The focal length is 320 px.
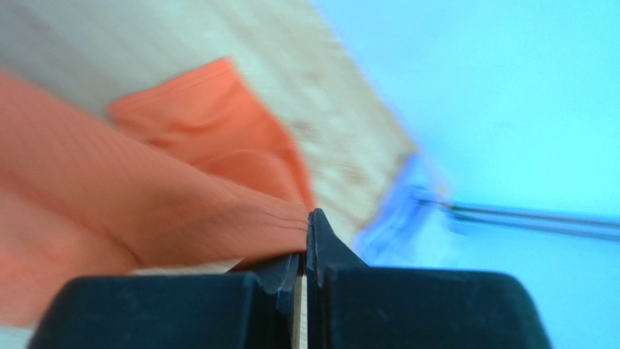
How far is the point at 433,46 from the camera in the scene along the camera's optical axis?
0.41 m

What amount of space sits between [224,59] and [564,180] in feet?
1.72

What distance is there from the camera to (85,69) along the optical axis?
0.28m

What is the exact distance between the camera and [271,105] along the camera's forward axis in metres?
0.41

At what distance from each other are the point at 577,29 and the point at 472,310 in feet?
1.34

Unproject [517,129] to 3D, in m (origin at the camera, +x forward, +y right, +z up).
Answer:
(0.457, 0.291, 0.062)

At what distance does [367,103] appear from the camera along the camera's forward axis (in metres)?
0.52

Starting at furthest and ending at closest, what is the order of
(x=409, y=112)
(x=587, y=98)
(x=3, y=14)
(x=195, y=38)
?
(x=409, y=112)
(x=587, y=98)
(x=195, y=38)
(x=3, y=14)

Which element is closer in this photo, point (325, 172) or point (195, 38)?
point (195, 38)

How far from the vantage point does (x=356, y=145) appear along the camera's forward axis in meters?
0.50

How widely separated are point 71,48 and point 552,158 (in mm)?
599

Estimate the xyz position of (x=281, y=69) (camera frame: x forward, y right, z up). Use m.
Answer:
(0.415, -0.037, 0.135)

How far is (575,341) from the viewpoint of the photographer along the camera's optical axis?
1.548 feet

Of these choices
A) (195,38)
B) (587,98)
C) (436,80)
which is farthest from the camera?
(436,80)

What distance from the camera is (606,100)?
365 mm

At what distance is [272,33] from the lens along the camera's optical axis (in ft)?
1.33

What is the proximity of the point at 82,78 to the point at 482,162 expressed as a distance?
568mm

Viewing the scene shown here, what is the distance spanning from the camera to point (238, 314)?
0.03 metres

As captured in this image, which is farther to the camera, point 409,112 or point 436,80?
point 409,112

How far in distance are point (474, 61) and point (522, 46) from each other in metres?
0.05

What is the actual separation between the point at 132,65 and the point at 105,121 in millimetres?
61

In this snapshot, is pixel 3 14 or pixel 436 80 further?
pixel 436 80

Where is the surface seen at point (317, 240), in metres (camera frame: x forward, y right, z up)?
(0.099, 0.002, -0.020)
